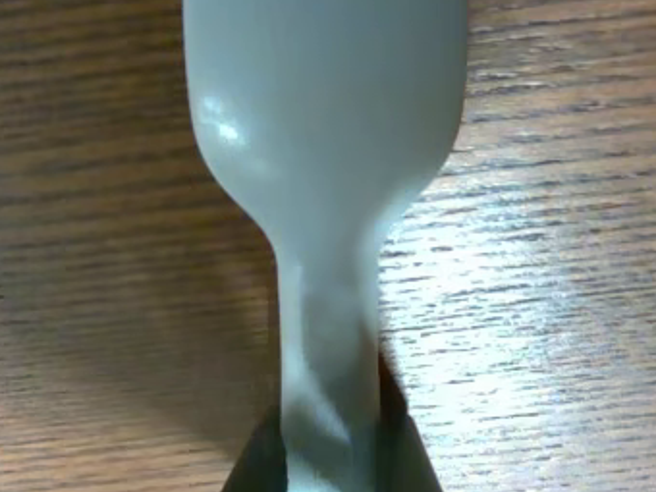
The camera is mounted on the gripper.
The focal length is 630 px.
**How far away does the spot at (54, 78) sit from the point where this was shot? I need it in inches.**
2.6 in

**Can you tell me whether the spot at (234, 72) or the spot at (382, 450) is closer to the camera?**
The spot at (234, 72)

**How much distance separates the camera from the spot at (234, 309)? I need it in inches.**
3.3 in

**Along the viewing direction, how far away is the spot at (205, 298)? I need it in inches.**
3.2 in

